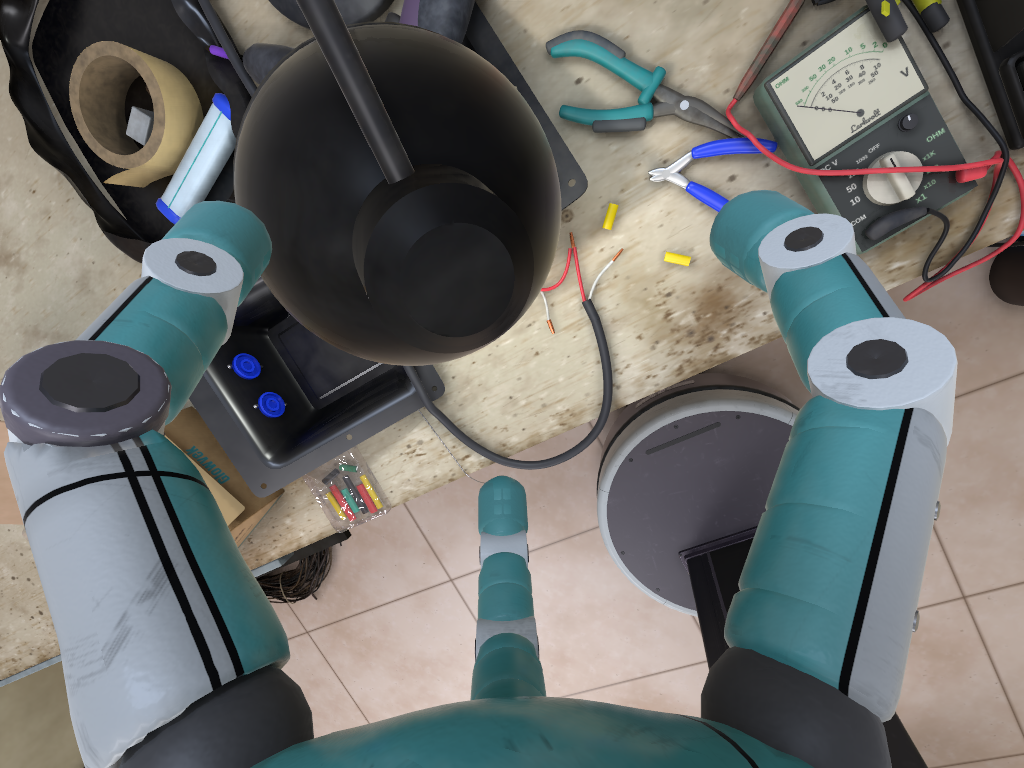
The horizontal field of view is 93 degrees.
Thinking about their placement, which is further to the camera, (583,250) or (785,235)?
(583,250)

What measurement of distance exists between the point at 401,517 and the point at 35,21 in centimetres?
124.9

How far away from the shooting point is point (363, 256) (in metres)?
0.154

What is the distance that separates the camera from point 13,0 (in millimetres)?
495

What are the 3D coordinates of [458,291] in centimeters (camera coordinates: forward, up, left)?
(15.5, 3.0, 1.7)

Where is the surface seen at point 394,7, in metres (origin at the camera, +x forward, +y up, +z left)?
(0.436, 0.339, 0.106)

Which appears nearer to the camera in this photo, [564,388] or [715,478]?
[564,388]

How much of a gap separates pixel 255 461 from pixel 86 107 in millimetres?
389

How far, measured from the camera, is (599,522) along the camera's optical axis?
1.070 meters

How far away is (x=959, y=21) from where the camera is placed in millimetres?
359

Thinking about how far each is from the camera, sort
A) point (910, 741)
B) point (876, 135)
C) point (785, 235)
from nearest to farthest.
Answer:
point (785, 235), point (876, 135), point (910, 741)

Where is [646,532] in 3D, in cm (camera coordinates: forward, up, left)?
(104.8, -32.1, -29.0)

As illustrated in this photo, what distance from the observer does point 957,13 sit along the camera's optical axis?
1.175 ft

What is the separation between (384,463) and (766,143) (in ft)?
1.613

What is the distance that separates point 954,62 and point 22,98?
0.876 m

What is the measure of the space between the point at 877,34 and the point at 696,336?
247 millimetres

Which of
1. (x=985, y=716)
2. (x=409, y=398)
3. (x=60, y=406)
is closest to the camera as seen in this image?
(x=60, y=406)

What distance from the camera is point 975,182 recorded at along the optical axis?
0.354 m

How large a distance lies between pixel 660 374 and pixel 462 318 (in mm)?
354

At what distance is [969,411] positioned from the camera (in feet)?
3.508

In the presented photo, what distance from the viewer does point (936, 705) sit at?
127.2cm

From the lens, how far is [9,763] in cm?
158.1
